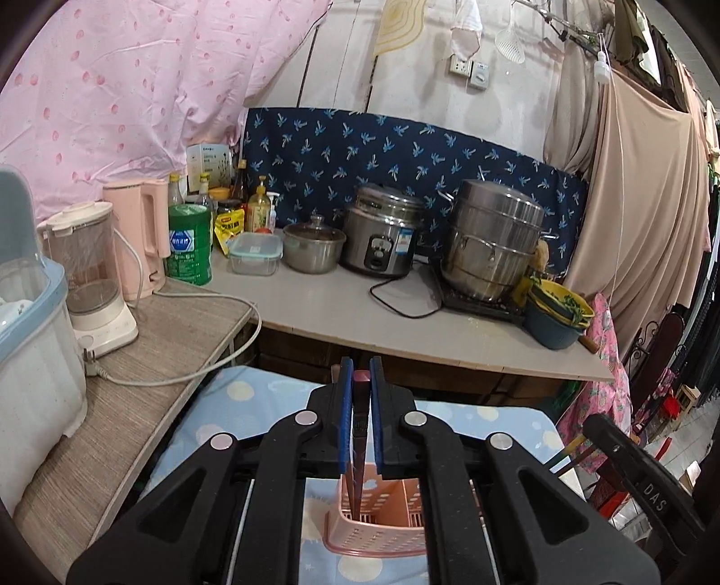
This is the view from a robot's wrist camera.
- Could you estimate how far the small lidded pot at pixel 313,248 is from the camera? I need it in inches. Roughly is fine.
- Roughly 30 in.
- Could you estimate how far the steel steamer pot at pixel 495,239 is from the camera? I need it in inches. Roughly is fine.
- Roughly 26 in.
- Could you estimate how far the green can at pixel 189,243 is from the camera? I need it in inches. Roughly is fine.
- Roughly 21 in.
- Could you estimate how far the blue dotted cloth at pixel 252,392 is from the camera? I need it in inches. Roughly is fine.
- Roughly 17 in.
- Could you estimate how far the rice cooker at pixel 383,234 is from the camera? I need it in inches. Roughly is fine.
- Roughly 30 in.
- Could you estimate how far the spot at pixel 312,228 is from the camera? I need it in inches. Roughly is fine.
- Roughly 30 in.
